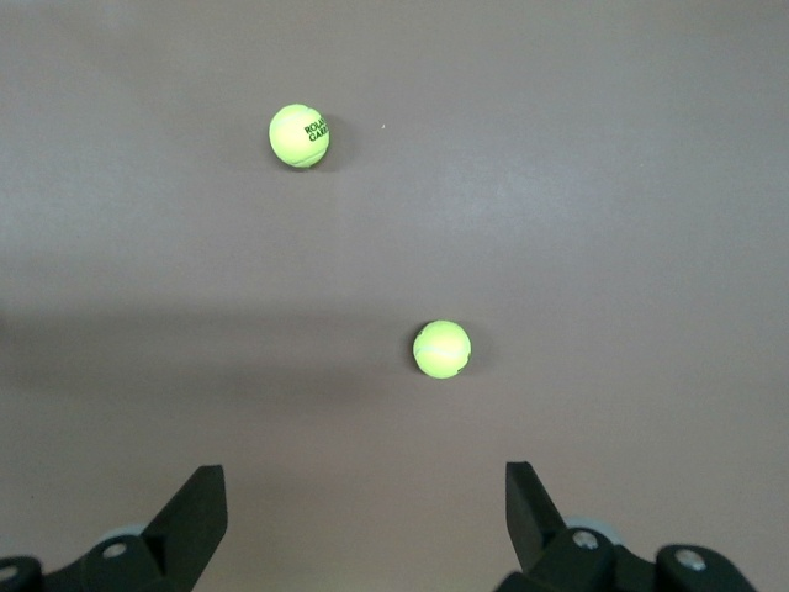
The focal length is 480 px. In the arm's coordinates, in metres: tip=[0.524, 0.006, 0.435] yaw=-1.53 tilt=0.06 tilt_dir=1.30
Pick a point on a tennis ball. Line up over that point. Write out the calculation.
Tennis ball: pixel (297, 128)
Going straight down, the gripper lands at: (405, 311)
Offset right in the picture ≈ -0.114 m
Offset up in the picture ≈ 0.210 m
Picture right, in the arm's axes = (cos(yaw), sin(yaw)) = (cos(-1.53), sin(-1.53)) = (0.041, -0.999)
Picture up, in the arm's axes = (-sin(yaw), cos(yaw)) = (0.999, 0.041)
Move = offset right × picture right + offset up × picture up = -0.114 × (0.041, -0.999) + 0.210 × (0.999, 0.041) = (0.205, 0.122) m
New position = tip + move = (0.524, 0.006) + (0.205, 0.122) = (0.729, 0.128) m
Distance to move = √(0.205² + 0.122²) = 0.239 m
Already lined up (within 0.02 m)? 0.239 ≥ 0.02, so no
